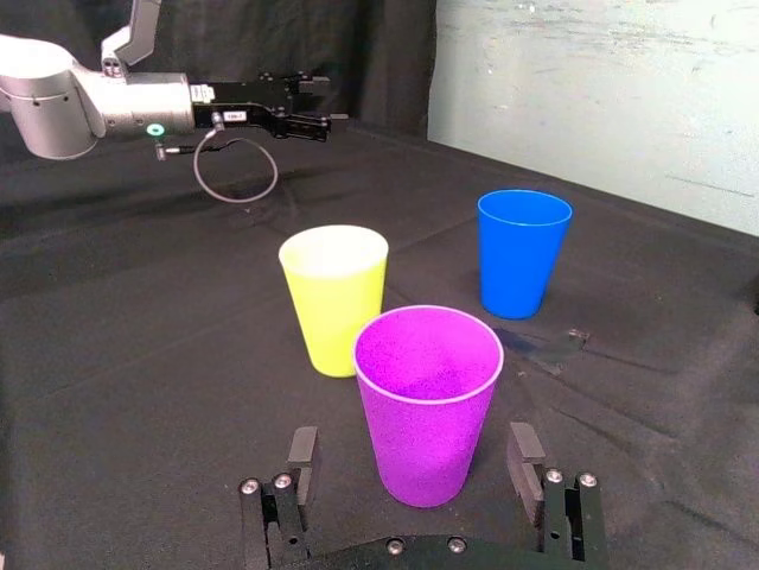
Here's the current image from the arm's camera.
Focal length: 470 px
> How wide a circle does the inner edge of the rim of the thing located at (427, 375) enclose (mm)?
62
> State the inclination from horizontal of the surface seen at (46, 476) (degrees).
0
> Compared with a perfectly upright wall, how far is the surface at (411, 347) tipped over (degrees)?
7
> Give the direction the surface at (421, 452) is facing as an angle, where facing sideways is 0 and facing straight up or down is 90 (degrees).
9
